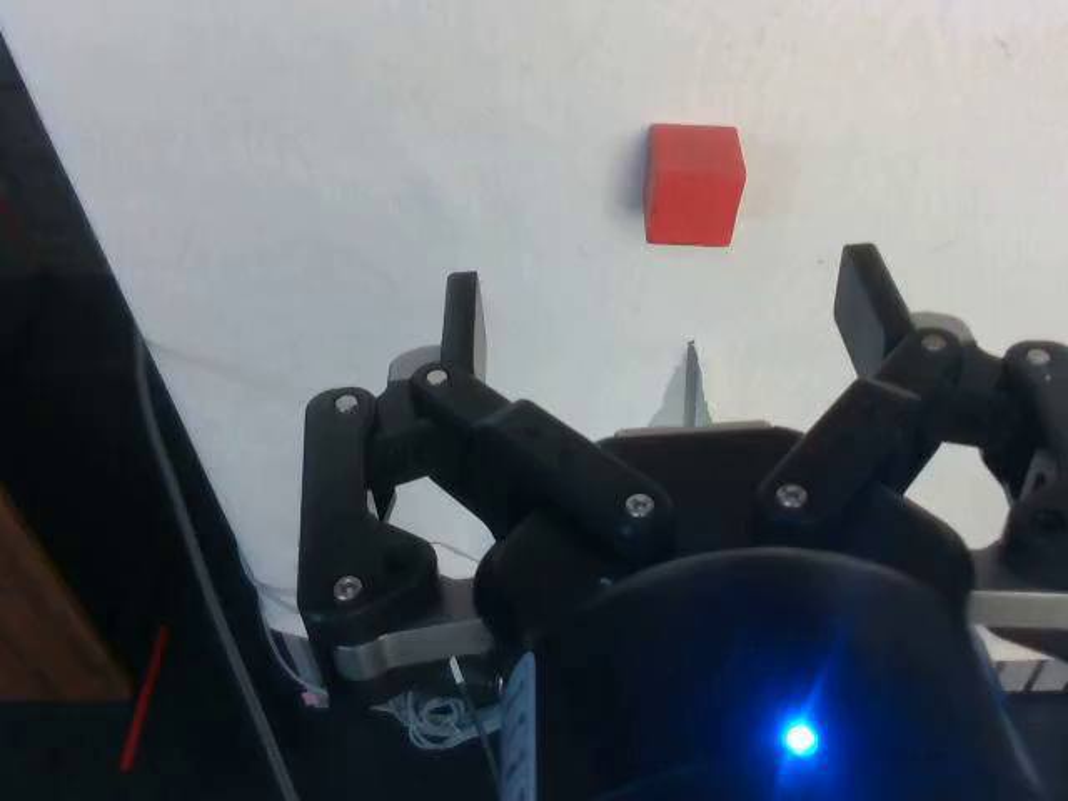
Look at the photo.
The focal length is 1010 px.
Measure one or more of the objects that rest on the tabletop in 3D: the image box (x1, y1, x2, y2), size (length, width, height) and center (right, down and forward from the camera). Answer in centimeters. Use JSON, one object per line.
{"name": "red cube", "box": [644, 123, 746, 247], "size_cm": [5.2, 4.9, 5.2], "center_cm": [8.8, -12.6, 58.3]}

